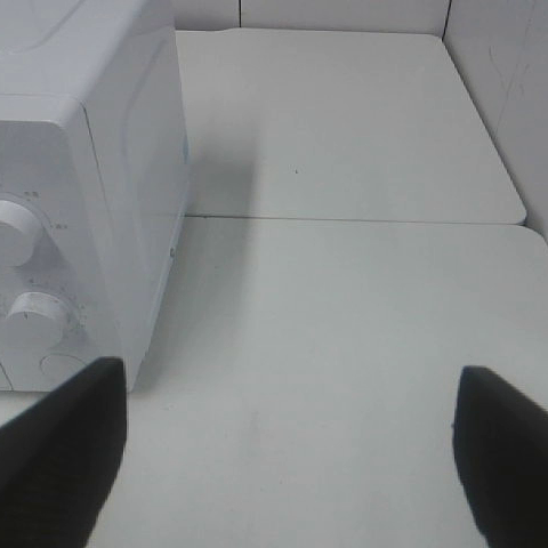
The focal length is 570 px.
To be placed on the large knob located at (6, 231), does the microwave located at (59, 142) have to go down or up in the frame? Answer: Down
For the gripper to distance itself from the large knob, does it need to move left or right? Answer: Right
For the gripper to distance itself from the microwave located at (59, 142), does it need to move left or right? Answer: Right
